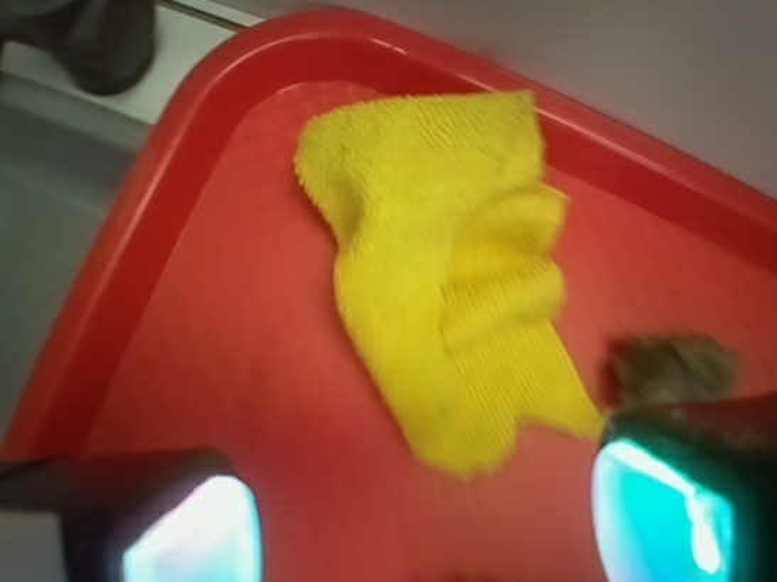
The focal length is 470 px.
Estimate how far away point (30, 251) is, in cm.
14.8
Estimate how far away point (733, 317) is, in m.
0.168
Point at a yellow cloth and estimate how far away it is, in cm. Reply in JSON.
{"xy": [448, 270], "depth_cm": 13.8}
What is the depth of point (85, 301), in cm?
13.0
